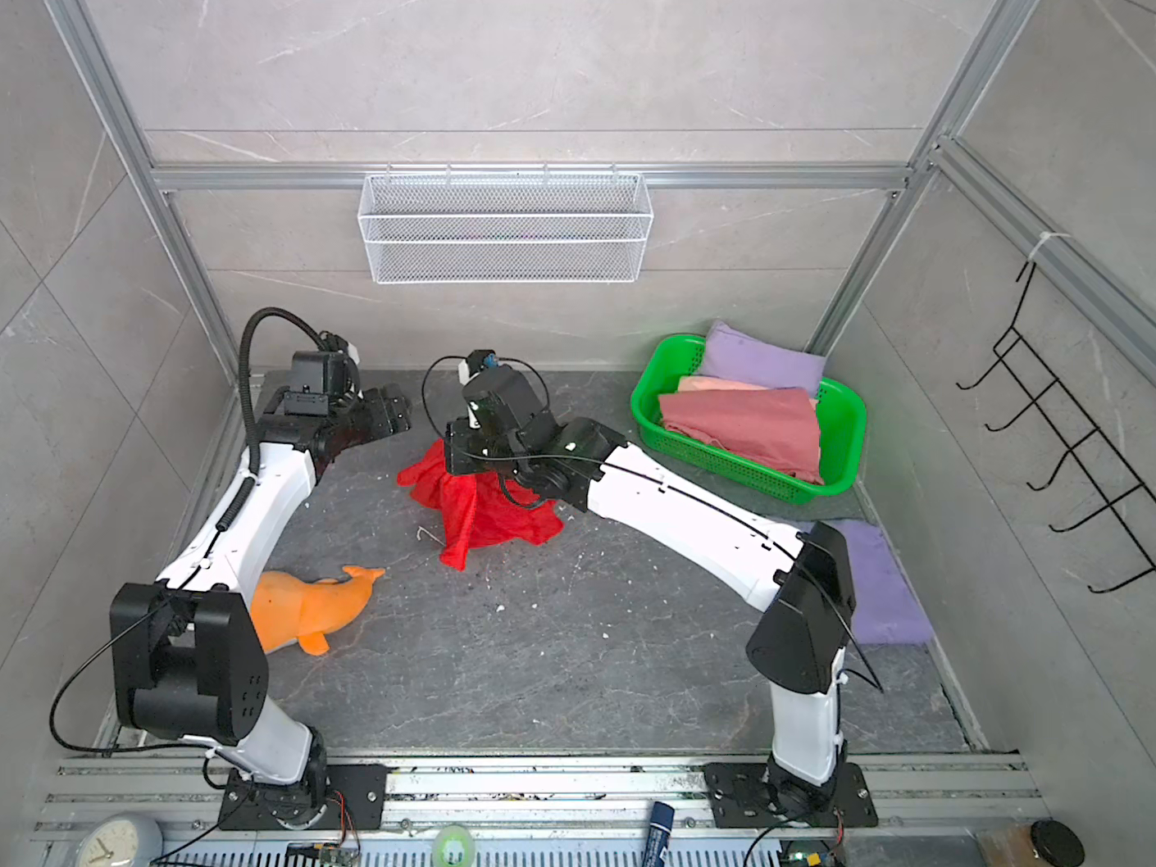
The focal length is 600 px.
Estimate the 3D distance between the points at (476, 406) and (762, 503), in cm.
65.8
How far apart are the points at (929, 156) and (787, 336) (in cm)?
39.5
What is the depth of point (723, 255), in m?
1.064
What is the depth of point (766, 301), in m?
1.147
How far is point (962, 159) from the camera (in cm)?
84.1
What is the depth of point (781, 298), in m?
1.133
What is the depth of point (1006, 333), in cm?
78.4
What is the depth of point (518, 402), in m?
0.592
